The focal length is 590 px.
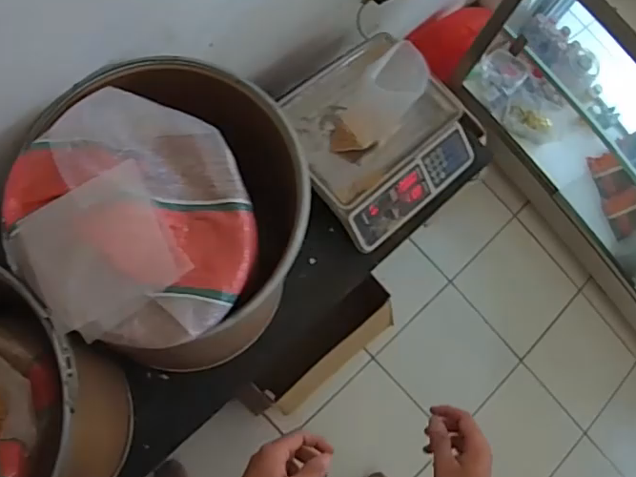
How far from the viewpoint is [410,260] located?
153.6cm

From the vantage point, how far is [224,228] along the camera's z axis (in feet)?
2.180

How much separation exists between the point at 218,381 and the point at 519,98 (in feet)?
3.544

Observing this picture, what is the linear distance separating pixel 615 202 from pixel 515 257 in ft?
1.117

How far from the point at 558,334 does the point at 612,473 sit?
1.496ft

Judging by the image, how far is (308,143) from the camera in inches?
42.87

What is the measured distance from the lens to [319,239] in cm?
111.4

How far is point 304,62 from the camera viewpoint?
1.128 m

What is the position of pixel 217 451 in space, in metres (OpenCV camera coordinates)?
(-0.232, 0.477, 1.257)

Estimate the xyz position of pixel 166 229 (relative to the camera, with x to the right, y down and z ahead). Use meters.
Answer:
(-0.165, -0.011, 0.624)

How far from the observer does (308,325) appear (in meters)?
1.199

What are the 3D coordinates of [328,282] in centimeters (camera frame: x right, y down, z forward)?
(2.1, 8.8, 117.7)

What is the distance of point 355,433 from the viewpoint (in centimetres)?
153.5

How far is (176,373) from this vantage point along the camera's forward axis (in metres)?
1.040

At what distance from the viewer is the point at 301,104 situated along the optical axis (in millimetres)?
1103
